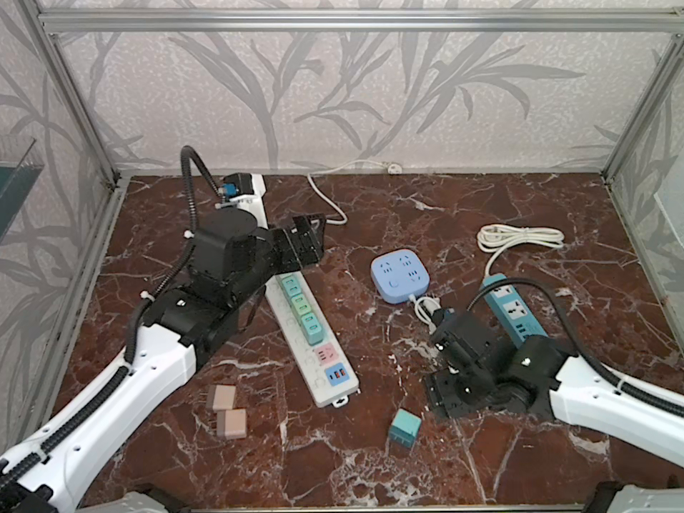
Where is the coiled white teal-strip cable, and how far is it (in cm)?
(494, 238), 109.9 cm
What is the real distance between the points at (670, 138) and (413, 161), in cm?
53.9
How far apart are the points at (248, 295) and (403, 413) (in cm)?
38.7
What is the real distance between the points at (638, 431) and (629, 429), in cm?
0.8
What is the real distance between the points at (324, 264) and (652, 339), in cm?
63.7
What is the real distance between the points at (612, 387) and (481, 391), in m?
0.175
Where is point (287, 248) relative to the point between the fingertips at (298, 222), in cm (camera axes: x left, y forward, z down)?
0.6, -10.1, 3.4
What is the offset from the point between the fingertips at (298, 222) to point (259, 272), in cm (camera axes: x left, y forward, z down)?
3.8, -13.2, 6.2
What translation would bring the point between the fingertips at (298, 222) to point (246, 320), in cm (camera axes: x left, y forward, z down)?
6.2, -9.2, 13.0
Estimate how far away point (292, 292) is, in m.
0.953
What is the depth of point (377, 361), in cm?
95.1
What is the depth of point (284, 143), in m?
1.234
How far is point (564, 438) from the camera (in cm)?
86.4
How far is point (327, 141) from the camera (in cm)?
123.3
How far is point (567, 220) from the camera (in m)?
1.166
